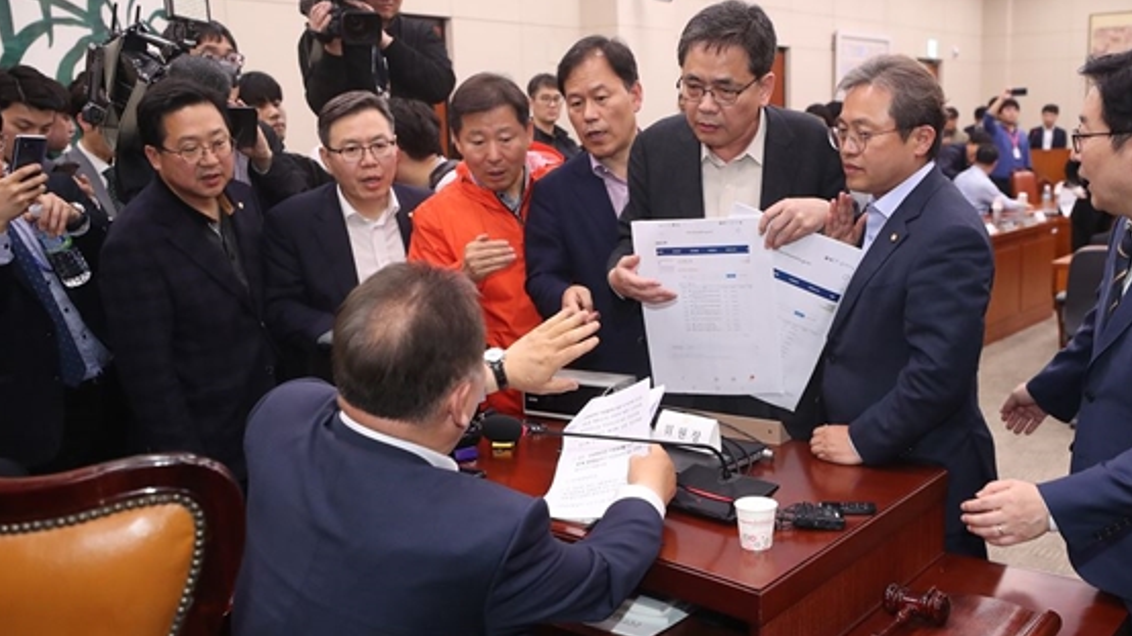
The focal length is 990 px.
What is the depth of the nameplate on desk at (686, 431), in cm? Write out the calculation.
Edge pixels: (655, 424), (721, 434)
Physical span ~ 11.7 cm
Span in the image = sqrt((721 - 655)**2 + (434 - 424)**2) = 67 px
Distance from the camera = focal length * physical span / span in the image = 990 * 11.7 / 67 = 172.9 cm
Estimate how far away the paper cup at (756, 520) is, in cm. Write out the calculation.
Edge pixels: (756, 496), (756, 552)
Physical span ~ 8.2 cm
Span in the image = 552 - 496 = 56 px
Distance from the camera = focal length * physical span / span in the image = 990 * 8.2 / 56 = 145.0 cm
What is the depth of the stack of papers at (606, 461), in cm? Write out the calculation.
Edge pixels: (630, 385), (587, 524)
Physical span ~ 25.9 cm
Span in the image = sqrt((630 - 587)**2 + (524 - 385)**2) = 145 px
Distance from the camera = focal length * physical span / span in the image = 990 * 25.9 / 145 = 176.8 cm
